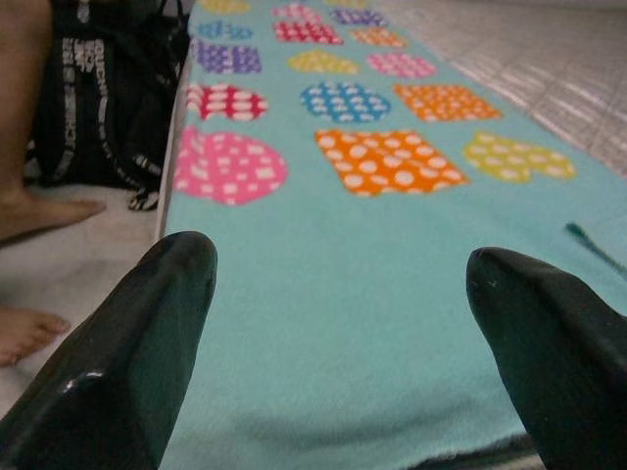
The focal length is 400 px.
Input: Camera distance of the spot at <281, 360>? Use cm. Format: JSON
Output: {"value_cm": 23.7}
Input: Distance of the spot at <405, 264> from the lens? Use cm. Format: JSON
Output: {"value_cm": 31.2}
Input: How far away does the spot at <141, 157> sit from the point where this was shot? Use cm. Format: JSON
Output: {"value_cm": 98.1}
